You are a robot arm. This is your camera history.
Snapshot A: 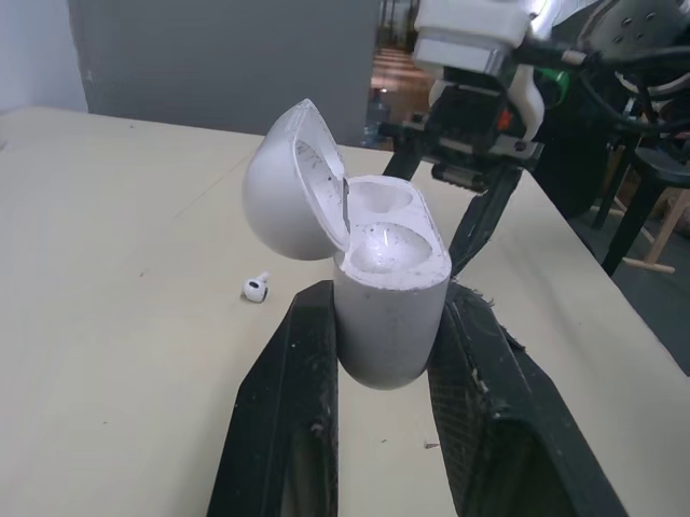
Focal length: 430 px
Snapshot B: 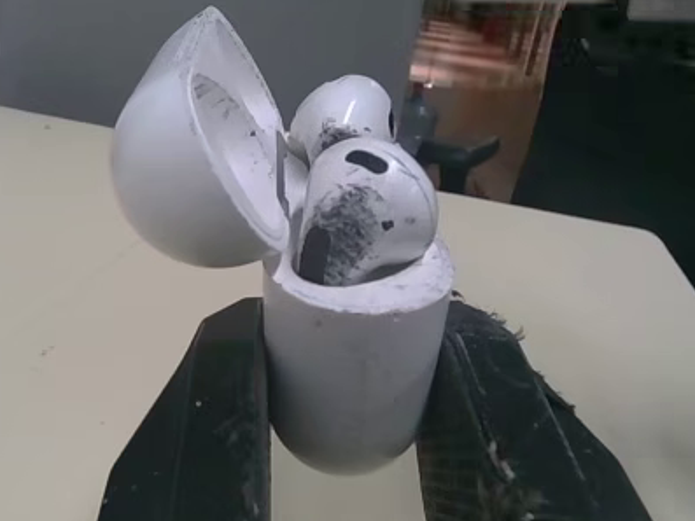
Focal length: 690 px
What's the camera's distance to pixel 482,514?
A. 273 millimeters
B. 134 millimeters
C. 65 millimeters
C

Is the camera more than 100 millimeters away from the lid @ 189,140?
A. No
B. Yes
A

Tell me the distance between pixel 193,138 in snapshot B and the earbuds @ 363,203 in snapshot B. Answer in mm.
17 millimeters

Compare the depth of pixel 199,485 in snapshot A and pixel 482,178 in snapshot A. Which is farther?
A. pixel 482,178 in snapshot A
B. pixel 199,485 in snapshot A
A

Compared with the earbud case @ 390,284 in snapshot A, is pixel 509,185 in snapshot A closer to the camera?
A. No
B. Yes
A

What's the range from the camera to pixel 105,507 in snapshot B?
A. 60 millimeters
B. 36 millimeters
A

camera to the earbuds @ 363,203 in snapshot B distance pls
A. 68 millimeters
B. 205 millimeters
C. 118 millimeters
A

